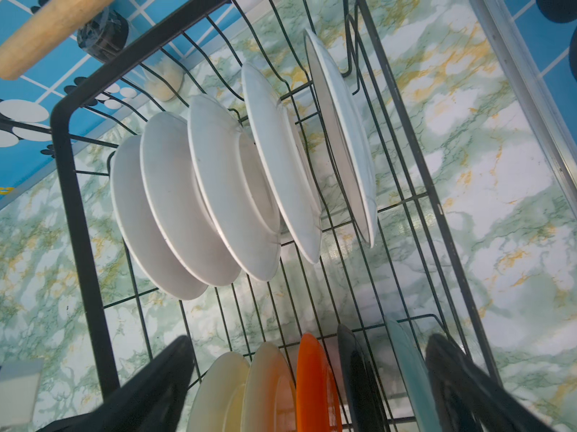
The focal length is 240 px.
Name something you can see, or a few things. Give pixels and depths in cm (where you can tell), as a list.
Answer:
- dish rack (68, 195)
- large white plates (204, 186): 16.2 cm

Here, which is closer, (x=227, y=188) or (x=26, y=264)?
(x=227, y=188)

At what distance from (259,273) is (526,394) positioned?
305mm

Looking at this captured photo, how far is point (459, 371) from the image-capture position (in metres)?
0.069

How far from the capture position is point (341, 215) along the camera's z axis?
0.990 feet

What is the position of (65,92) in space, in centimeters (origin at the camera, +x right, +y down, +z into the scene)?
(-37.2, -19.3, 42.4)

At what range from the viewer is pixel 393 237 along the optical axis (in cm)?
28.1

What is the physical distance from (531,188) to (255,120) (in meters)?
0.289

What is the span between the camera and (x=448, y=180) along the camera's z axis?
263 mm

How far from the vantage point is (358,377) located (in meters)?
0.188

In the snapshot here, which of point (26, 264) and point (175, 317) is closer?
point (175, 317)

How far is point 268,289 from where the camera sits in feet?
1.085

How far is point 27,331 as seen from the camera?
50.2cm

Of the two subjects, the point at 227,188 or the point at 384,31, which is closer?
the point at 227,188

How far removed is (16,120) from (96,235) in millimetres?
229

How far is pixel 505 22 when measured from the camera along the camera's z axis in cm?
24.7

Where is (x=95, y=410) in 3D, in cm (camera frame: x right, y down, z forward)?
(-5.2, 4.9, 6.9)

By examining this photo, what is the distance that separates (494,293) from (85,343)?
627 mm
